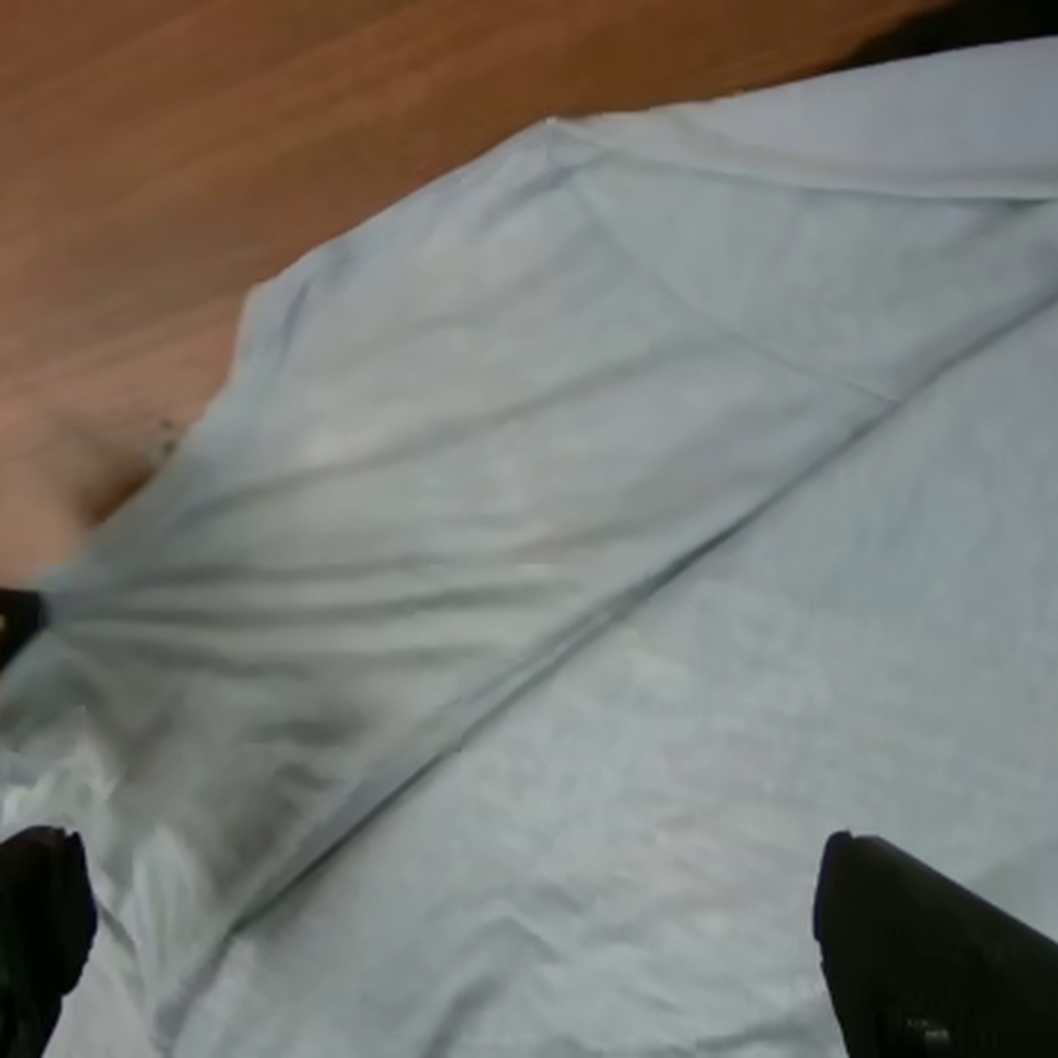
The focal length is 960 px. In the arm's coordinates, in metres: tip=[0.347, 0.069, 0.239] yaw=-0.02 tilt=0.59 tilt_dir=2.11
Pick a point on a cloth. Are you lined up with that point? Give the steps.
Cloth: pixel (700, 589)
Spot straight below the gripper: (702, 672)
Gap right in the picture ≈ 0.000 m
Gap up in the picture ≈ 0.029 m
Picture right, in the arm's axes = (cos(yaw), sin(yaw)) = (cos(-0.02), sin(-0.02)) = (1.000, -0.020)
Picture up, in the arm's axes = (-sin(yaw), cos(yaw)) = (0.020, 1.000)
Move = gap right * picture right + gap up * picture up = 0.000 * (1.000, -0.020) + 0.029 * (0.020, 1.000) = (0.001, 0.029) m
New position = tip + move = (0.347, 0.069) + (0.001, 0.029) = (0.348, 0.098) m
Length of the move = sqrt(0.001^2 + 0.029^2) = 0.029 m
Lined up (within 0.02 m)? 0.029 >= 0.02, so no
